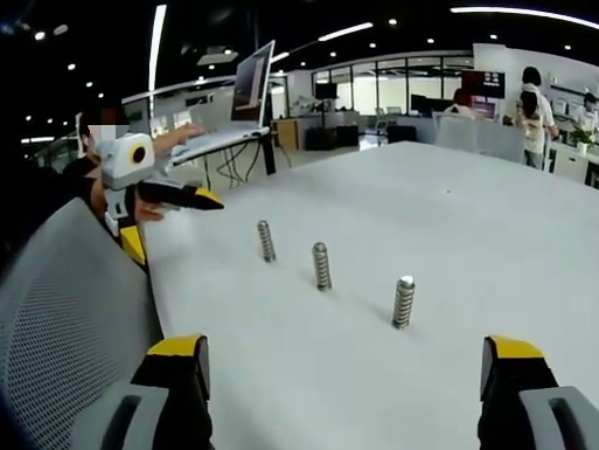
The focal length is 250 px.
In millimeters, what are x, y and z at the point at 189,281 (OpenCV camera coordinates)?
(-158, 77, 324)

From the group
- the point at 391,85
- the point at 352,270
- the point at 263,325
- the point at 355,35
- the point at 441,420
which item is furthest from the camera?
the point at 391,85

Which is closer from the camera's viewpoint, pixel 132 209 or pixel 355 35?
pixel 132 209

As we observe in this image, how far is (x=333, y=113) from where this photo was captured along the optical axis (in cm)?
498.3

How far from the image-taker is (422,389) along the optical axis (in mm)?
143

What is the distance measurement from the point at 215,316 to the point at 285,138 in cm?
521.1

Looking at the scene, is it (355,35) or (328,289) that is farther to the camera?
(355,35)

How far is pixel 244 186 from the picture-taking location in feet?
2.324

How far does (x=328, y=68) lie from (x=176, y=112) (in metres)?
3.680

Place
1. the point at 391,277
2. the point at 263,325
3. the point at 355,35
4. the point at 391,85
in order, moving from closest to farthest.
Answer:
1. the point at 263,325
2. the point at 391,277
3. the point at 355,35
4. the point at 391,85

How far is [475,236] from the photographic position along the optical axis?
31.7 centimetres

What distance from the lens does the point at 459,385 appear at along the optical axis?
0.135 metres

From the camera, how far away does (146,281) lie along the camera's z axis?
1.110 ft

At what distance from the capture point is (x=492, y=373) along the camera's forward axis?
5.8 cm

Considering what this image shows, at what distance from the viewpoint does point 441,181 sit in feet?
1.828

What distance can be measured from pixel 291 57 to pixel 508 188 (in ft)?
19.758

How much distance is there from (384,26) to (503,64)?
2.337 meters

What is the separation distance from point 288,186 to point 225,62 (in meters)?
5.436

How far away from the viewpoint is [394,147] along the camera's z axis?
1.014 metres

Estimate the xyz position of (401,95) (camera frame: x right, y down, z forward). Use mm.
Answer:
(2152, -2935, 4657)

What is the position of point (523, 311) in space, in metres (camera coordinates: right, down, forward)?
(0.236, 0.093, 0.171)

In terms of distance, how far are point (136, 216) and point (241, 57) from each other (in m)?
5.255

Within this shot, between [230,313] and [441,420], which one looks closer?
[441,420]
